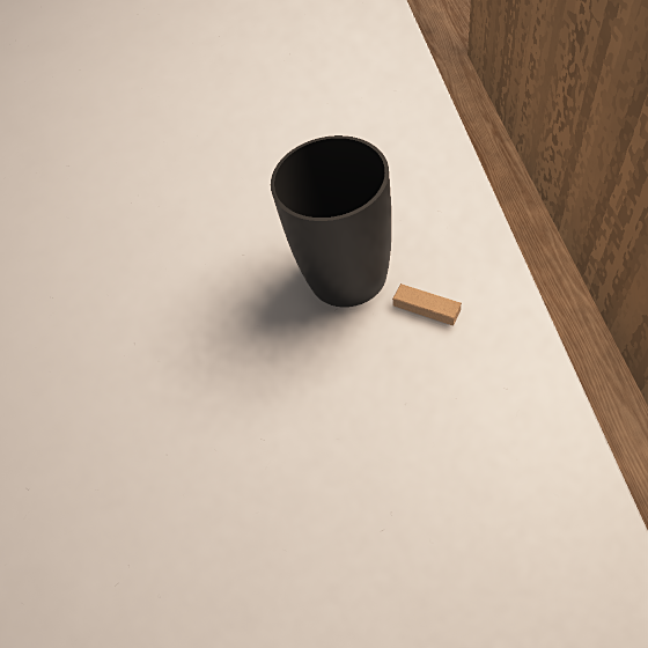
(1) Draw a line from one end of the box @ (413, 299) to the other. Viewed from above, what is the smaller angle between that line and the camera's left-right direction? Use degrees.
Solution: 28
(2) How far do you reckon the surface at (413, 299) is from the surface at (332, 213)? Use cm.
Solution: 11.3
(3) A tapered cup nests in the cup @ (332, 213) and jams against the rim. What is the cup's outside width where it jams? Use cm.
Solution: 8.8
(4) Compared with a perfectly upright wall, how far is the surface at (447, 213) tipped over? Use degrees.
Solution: 90
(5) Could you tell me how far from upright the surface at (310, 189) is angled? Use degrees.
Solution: 2
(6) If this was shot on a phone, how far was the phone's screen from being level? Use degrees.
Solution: 34
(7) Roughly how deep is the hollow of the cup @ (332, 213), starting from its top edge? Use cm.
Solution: 12.2
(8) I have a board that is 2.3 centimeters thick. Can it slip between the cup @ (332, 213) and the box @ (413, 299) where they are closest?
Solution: no
